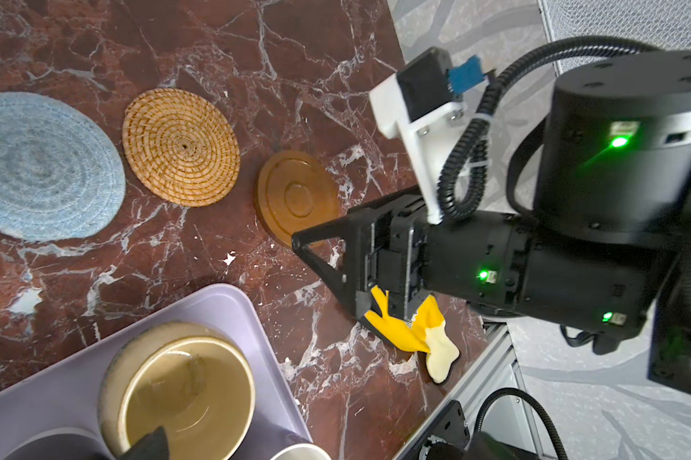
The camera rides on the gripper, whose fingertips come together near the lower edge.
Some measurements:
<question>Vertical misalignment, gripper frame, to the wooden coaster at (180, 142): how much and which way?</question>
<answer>2.0 inches up</answer>
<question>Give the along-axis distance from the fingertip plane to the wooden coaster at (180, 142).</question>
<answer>Roughly 10.3 inches</answer>
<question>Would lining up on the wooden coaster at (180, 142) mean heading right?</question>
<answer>No</answer>
